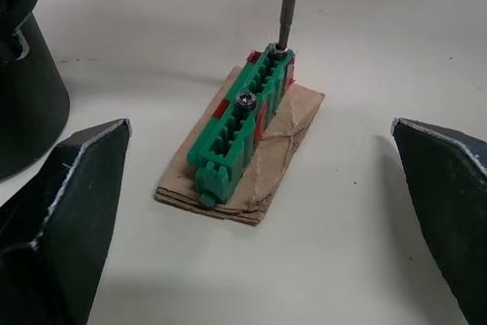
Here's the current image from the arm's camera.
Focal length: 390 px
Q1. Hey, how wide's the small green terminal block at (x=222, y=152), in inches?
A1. I'd say 0.5 in.

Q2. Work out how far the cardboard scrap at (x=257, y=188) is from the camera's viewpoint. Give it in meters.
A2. Roughly 0.097 m from the viewpoint.

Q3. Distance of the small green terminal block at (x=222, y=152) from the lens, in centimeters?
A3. The small green terminal block at (x=222, y=152) sits about 9.5 cm away.

